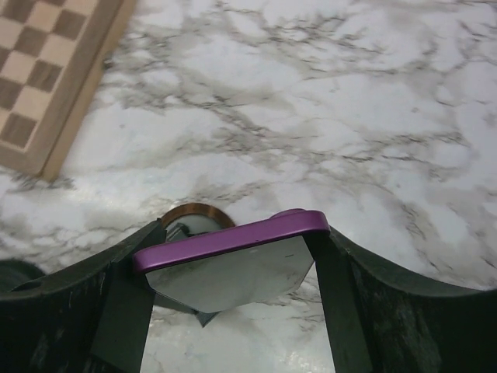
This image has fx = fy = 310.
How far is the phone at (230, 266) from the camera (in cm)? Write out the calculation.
Physical size ≈ 6.6 cm
Edges: (151, 288), (306, 247)
Apparent size = √((306 − 151)² + (288 − 247)²) = 160 px
Distance = focal length × physical size / apparent size = 310 × 6.6 / 160 = 12.8 cm
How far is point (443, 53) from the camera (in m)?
0.330
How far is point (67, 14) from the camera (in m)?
0.320
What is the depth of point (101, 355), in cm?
8.6
